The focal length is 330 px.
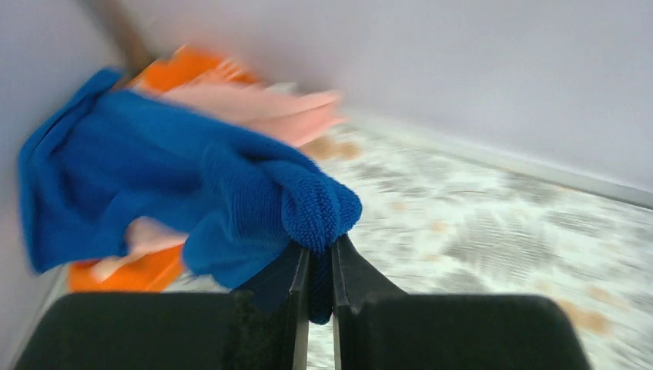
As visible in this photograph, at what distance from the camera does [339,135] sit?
0.476 metres

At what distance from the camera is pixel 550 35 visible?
0.956 ft

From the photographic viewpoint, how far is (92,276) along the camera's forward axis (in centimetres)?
36.7

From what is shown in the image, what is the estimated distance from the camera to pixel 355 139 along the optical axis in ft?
1.563

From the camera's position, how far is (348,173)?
45.9 cm

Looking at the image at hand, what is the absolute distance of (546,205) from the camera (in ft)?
1.537

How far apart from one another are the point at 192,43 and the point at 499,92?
0.380 metres

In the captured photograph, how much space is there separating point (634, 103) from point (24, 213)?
63.2cm

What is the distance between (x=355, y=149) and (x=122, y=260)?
32.1 centimetres

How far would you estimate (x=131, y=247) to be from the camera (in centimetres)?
34.2

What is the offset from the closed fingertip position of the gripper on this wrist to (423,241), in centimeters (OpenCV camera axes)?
(12.9, 5.1, 28.9)

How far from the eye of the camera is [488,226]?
452 mm

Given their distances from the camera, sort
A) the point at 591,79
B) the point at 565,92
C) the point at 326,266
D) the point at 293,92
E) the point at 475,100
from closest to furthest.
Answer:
1. the point at 326,266
2. the point at 591,79
3. the point at 565,92
4. the point at 475,100
5. the point at 293,92

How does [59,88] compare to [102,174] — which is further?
[59,88]

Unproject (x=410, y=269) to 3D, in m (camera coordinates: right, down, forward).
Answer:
(0.107, 0.105, 0.425)

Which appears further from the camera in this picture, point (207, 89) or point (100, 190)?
point (207, 89)

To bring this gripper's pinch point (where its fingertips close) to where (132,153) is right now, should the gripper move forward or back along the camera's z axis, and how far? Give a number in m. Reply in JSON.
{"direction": "forward", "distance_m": 0.171}

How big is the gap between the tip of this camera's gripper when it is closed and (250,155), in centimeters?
5.4

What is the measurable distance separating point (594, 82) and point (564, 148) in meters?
0.138

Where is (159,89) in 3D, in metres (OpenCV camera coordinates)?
(-0.194, -0.113, 0.380)

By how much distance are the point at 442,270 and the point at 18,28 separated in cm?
51.5

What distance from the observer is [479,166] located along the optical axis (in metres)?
0.479

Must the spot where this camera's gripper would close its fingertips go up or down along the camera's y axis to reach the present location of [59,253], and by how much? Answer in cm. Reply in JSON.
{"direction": "down", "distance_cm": 4.6}

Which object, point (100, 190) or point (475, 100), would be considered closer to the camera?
point (100, 190)

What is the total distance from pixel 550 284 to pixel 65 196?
58.2cm

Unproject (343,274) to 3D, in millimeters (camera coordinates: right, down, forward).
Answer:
(4, 23, 89)

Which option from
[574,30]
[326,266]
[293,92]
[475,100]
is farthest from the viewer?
[293,92]
